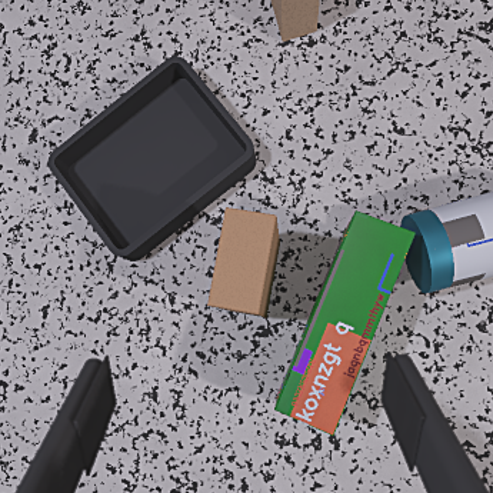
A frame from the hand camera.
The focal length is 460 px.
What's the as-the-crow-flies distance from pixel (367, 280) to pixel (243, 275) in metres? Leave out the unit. 0.080
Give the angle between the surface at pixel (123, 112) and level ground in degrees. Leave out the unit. 87
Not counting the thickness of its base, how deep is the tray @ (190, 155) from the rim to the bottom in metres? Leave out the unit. 0.023
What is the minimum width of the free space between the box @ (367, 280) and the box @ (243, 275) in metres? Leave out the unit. 0.030
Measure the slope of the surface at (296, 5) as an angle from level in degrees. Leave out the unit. 90
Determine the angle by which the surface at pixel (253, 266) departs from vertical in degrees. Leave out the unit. 90
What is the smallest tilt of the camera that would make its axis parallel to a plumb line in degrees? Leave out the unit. 11
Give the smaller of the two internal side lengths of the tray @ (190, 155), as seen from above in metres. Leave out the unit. 0.094
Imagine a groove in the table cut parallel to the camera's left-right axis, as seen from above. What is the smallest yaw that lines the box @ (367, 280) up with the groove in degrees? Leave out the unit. 67
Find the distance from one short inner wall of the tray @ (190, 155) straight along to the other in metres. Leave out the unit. 0.126
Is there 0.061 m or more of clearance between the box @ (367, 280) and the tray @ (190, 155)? Yep
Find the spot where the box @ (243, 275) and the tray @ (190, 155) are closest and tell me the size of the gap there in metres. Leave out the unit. 0.038
